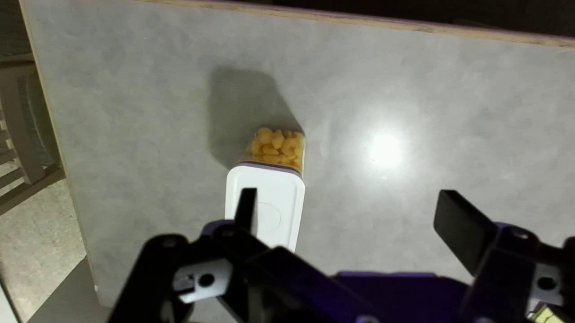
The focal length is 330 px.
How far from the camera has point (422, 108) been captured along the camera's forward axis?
528mm

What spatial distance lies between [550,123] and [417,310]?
584 millimetres

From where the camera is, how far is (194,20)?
0.503 m

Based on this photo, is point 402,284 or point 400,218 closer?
point 402,284

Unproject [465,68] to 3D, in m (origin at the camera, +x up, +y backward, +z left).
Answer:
(0.142, -0.491, -0.263)

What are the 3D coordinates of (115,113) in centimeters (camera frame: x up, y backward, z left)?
(9.1, -59.7, 31.4)

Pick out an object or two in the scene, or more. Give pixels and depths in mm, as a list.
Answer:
- lid (285,193): 437 mm

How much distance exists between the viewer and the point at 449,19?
3.875ft

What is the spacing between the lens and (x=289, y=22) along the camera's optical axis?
0.488m

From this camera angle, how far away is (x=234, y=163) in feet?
2.029

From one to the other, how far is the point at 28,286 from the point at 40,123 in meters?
1.896

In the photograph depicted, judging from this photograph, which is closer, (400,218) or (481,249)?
(481,249)

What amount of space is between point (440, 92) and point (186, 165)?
0.464 meters

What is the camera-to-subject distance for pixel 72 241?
1980 mm

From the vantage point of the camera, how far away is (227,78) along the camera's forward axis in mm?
540

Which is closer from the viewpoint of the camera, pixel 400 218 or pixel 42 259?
pixel 400 218

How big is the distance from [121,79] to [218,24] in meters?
0.202

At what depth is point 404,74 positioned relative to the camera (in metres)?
0.505
